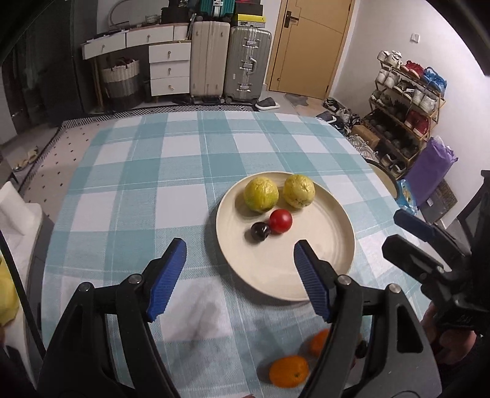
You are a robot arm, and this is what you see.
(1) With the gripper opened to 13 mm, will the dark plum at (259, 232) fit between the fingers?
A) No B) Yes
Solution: A
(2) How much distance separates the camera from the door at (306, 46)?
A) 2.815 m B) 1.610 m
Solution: B
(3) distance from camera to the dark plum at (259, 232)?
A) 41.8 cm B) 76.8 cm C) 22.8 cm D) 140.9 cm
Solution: C
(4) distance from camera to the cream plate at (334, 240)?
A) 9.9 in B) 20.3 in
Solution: A
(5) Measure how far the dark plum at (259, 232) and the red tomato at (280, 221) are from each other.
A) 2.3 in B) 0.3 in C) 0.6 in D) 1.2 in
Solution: D
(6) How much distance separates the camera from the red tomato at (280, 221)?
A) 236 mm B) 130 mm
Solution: A
